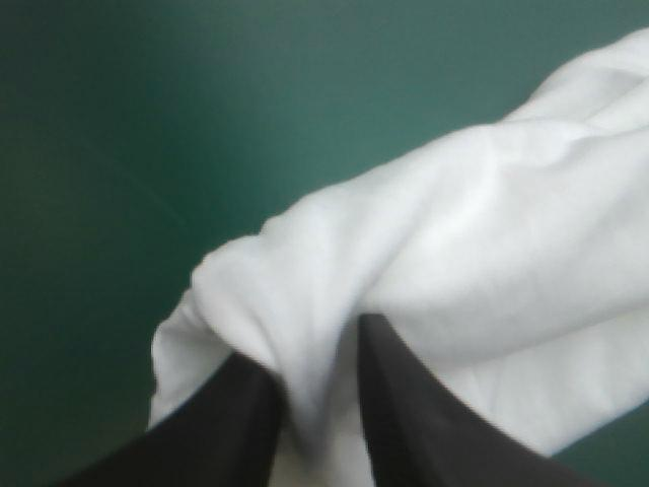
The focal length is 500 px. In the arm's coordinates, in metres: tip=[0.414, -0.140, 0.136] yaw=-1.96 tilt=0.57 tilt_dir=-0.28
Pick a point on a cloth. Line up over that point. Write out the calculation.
Cloth: pixel (497, 242)
Going straight down, the gripper lands at: (326, 350)
Offset right in the image ≈ 0.050 m
Offset up in the image ≈ 0.028 m
Image right, in the arm's axes = (cos(yaw), sin(yaw)) = (cos(-1.96), sin(-1.96)) = (-0.379, -0.925)
Image up, in the arm's axes = (-sin(yaw), cos(yaw)) = (0.925, -0.379)
Move = offset right × image right + offset up × image up = 0.050 × (-0.379, -0.925) + 0.028 × (0.925, -0.379) = (0.007, -0.057) m
New position = tip + move = (0.414, -0.140) + (0.007, -0.057) = (0.421, -0.197) m
Length of the move = √(0.007² + (-0.057)²) = 0.057 m
Lined up before moving (within 0.02 m)? 0.057 ≥ 0.02, so no
